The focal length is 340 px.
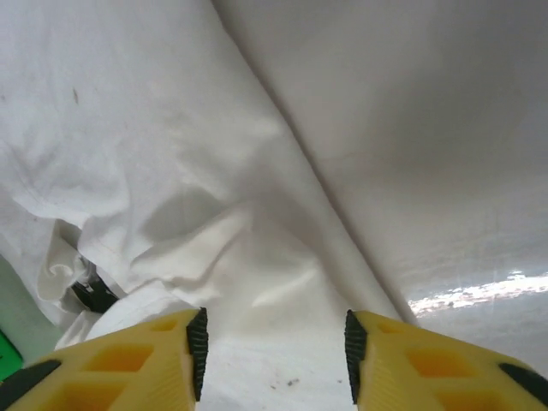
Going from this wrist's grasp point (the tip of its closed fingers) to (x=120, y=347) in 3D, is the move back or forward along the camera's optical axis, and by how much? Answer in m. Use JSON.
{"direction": "back", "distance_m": 0.023}

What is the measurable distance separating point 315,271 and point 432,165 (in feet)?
0.188

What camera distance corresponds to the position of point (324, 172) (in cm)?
11.9

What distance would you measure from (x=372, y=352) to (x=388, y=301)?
0.197ft

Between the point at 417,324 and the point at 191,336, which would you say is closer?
the point at 191,336

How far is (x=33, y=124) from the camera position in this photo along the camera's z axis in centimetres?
18.9

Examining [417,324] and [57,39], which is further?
[57,39]

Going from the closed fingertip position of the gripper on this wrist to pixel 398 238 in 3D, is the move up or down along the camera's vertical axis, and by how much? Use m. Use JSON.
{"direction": "up", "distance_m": 0.022}

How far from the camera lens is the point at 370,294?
13.4cm

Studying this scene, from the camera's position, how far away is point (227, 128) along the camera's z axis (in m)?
0.130

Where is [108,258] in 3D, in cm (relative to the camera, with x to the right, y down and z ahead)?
(-9.9, 3.2, 20.1)

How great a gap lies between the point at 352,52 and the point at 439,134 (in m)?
0.035

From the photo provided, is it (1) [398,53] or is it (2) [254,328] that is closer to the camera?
(1) [398,53]

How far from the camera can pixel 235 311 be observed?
15.1 centimetres

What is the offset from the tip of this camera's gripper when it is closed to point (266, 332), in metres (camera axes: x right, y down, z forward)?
(-0.004, 0.024, 0.058)

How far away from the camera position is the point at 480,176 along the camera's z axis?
96 millimetres

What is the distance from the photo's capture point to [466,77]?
87mm

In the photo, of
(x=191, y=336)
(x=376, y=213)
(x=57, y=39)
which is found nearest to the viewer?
(x=191, y=336)

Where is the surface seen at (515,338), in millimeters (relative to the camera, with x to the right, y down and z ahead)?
(82, 45, 113)

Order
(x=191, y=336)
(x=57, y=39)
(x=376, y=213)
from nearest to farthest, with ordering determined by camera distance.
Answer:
(x=191, y=336) → (x=376, y=213) → (x=57, y=39)

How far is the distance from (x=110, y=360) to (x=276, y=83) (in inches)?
3.62

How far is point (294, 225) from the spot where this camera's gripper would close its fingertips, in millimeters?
46

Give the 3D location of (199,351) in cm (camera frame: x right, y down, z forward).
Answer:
(-2.0, 3.9, 9.0)

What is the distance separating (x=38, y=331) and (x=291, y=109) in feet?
1.409

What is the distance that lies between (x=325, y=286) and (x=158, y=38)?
0.376ft

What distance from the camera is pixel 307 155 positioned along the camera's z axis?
11.9cm

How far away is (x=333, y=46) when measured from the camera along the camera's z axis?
99 millimetres
